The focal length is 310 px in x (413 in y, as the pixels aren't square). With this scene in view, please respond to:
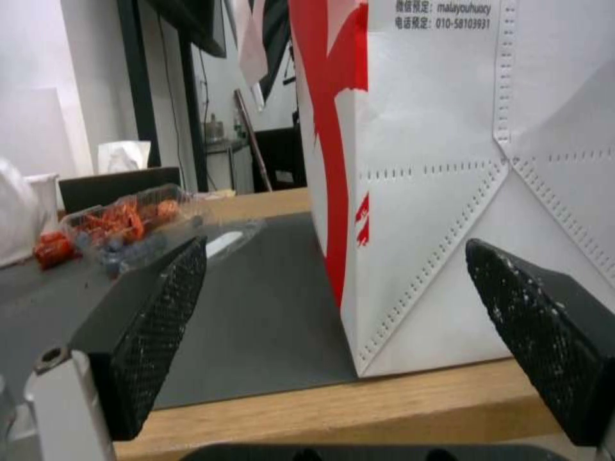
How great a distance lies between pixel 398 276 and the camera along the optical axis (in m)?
0.175

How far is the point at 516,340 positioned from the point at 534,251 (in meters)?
0.109

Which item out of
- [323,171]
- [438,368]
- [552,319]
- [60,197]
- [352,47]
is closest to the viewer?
[552,319]

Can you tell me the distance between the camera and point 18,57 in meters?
0.723

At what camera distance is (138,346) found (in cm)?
7.7

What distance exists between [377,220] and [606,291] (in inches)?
5.75

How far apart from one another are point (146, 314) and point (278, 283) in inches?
9.83

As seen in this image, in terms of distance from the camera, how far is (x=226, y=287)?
334mm

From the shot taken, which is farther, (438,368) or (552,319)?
(438,368)

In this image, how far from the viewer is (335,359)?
21.0cm

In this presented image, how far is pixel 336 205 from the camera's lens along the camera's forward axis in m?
0.209

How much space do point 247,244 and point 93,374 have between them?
0.389 m

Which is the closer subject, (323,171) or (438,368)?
(438,368)

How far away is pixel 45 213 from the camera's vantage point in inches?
20.68

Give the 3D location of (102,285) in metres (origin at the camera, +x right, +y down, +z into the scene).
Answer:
(-0.261, 0.054, 0.388)

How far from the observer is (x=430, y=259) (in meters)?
0.174

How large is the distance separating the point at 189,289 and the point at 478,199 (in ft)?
0.503

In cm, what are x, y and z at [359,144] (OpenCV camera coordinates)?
(2.7, -3.3, 16.1)

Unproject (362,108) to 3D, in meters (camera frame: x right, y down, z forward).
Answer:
(0.028, -0.046, 0.159)

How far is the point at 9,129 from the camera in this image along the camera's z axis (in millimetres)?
704

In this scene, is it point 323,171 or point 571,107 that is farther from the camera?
point 323,171

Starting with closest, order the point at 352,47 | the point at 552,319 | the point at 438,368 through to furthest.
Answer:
the point at 552,319
the point at 352,47
the point at 438,368

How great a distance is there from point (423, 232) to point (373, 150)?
0.147 ft
